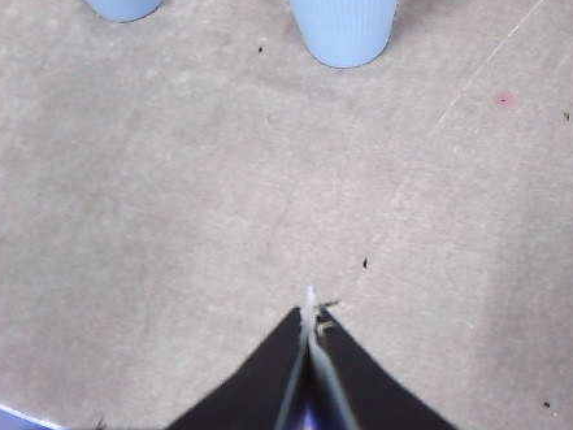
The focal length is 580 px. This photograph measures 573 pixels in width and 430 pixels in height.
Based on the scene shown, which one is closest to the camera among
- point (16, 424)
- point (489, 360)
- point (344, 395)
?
point (344, 395)

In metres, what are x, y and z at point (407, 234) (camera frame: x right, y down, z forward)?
(0.068, 0.011, 0.325)

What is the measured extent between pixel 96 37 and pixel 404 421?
390 millimetres

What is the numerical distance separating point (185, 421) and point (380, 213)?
10.23 inches

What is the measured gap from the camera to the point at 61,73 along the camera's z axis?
402 millimetres

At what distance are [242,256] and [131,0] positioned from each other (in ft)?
0.631

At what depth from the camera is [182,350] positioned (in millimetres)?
319

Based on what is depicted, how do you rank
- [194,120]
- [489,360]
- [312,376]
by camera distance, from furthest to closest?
[194,120] → [489,360] → [312,376]

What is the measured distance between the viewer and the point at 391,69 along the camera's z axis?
14.49 inches

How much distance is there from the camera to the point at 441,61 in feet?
1.195

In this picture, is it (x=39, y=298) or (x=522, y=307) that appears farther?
(x=39, y=298)

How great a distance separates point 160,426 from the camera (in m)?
0.305

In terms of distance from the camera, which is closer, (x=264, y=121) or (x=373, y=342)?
(x=373, y=342)

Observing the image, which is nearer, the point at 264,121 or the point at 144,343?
the point at 144,343

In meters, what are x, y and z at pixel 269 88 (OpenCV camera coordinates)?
(-0.011, -0.081, 0.375)

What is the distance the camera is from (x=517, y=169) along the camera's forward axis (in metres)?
0.329

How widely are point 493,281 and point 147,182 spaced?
0.686 feet

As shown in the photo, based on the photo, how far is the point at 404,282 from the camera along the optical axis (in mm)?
315

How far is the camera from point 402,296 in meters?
0.312

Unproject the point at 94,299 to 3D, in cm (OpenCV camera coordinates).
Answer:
(-10.9, 4.8, 33.8)

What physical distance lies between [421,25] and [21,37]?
0.906ft

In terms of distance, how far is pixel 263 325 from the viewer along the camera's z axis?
1.043 ft
